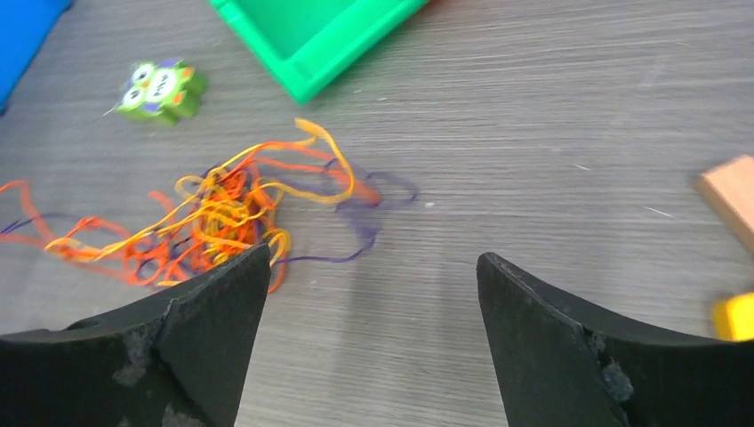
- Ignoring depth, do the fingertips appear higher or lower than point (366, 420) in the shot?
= higher
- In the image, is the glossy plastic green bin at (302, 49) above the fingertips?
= yes
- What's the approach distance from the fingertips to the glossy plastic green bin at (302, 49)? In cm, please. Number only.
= 17
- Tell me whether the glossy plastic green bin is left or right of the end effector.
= left
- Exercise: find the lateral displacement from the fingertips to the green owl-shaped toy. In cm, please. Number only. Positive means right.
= -18
